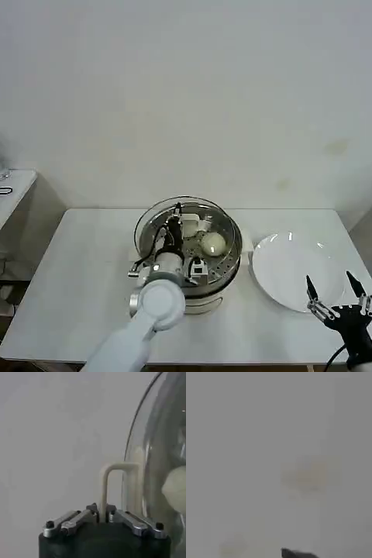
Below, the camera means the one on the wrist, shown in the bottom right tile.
> What's the depth to pixel <205, 541>? Use a full sentence.
Pixel <205, 541> has a depth from the camera of 720 millimeters.
> What distance is pixel <298, 494> from the camera at? Use a full sentence.
The estimated depth of pixel <298, 494> from the camera is 758 millimeters.
> Estimate the distance from the camera to pixel <211, 534>. Use a full sentence.
Pixel <211, 534> is at a depth of 723 millimeters.
> Give the 3D distance separating pixel <205, 541> and pixel <211, 534>. Tell me briefly.
Straight-line distance, pixel <205, 541> to pixel <211, 534>: 21 millimeters.
> What's the distance to pixel <335, 379> from the camera position? Use a full sentence.
Pixel <335, 379> is at a depth of 754 millimeters.
> What distance separates pixel <255, 454> from the camera? Use a full sentence.
From the viewpoint of this photo, pixel <255, 454> is 735 millimeters away.
> distance camera pixel <274, 478>
Use a full sentence.
From the lens, pixel <274, 478> is about 746 millimeters away.
> Estimate the distance from the camera to pixel <320, 430>. Use a full sentence.
Pixel <320, 430> is at a depth of 759 millimeters.
